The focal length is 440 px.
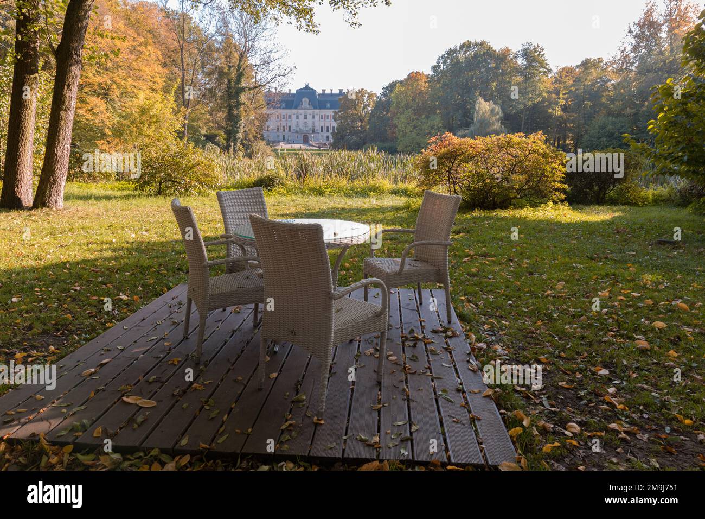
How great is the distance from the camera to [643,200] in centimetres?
1220

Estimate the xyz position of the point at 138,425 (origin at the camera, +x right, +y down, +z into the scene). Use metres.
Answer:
(-1.07, 0.83, 2.23)

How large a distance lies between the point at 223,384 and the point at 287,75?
1069 inches

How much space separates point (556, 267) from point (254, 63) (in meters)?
25.7

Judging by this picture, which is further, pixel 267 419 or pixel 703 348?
pixel 703 348

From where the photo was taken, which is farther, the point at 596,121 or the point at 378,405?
the point at 596,121

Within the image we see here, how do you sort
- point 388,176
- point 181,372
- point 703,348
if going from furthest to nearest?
point 388,176
point 703,348
point 181,372

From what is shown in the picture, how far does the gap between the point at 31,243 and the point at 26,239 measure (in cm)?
32

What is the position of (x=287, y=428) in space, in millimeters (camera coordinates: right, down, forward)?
(-329, 850, 2240)

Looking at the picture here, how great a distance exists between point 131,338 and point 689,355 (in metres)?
4.21

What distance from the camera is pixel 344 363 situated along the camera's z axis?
299cm

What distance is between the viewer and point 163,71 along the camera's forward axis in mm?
21250

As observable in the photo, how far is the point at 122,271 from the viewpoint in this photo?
534 cm

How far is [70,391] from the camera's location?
2.57 metres

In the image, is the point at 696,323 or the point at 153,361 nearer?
the point at 153,361

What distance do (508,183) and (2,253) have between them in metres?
9.59

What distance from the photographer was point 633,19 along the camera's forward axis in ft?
98.8

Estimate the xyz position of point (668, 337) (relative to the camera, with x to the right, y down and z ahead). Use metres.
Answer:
(2.62, 0.65, 3.69)

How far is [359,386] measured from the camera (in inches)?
105

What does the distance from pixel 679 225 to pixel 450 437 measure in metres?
8.59

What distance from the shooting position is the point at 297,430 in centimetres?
222

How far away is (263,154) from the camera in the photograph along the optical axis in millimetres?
23625

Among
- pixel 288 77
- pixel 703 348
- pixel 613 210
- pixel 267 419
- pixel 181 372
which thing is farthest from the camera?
pixel 288 77
